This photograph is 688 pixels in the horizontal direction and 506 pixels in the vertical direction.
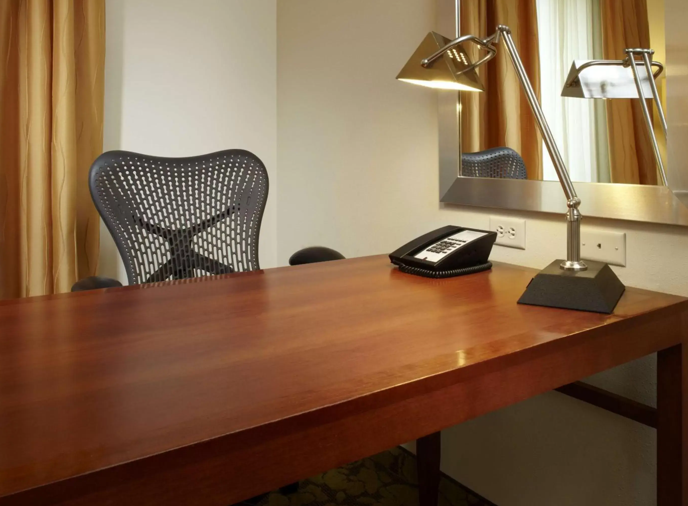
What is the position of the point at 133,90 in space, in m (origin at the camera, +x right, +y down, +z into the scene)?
(-0.87, -0.67, 2.40)

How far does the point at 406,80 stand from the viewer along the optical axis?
1381 millimetres

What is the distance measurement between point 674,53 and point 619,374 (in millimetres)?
702

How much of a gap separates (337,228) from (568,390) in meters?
1.22

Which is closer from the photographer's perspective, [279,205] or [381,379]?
[381,379]

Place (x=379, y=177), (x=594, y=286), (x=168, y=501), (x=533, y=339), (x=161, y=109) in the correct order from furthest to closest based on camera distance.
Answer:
(x=161, y=109) → (x=379, y=177) → (x=594, y=286) → (x=533, y=339) → (x=168, y=501)

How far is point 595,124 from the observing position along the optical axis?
133cm

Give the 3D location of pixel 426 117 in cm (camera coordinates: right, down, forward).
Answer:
(26, -43, 185)

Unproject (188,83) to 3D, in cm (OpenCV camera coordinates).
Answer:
(-68, -74, 255)

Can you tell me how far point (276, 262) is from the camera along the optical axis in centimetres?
287

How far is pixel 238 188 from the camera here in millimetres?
1868

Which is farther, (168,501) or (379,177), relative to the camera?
(379,177)

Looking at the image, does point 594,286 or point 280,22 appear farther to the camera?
point 280,22

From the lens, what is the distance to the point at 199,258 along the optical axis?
1798 millimetres

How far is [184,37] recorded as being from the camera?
8.25ft

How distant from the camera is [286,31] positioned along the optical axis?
2.68 meters

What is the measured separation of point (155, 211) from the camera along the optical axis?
1.75 m

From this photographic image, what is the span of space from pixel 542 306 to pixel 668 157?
1.42ft

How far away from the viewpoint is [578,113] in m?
1.36

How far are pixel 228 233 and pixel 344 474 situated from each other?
0.86 meters

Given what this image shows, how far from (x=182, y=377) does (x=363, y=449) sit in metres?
0.24

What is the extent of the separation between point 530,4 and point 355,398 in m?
1.24

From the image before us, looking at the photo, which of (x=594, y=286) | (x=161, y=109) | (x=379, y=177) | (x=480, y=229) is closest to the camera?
(x=594, y=286)
